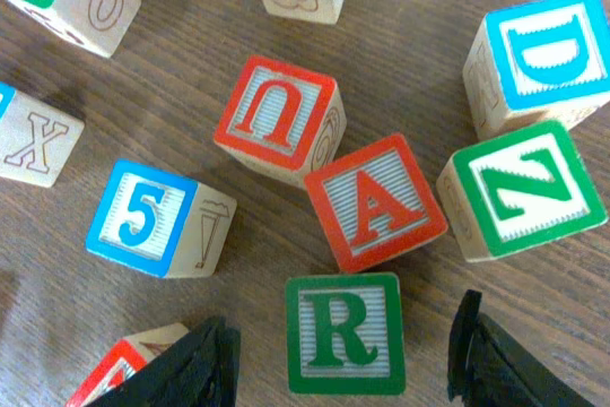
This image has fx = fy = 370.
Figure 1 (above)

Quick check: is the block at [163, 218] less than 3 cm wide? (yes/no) No.
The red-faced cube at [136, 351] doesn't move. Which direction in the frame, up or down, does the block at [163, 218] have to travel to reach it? Down.
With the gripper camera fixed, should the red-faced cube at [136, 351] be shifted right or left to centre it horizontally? Right.
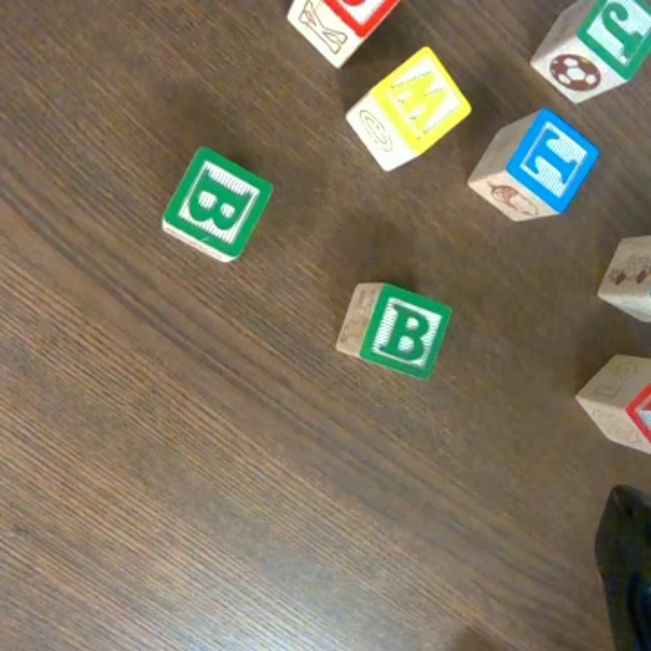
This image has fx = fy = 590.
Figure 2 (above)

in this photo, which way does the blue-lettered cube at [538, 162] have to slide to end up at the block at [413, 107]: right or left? Left.
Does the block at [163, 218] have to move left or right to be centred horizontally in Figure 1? Right.
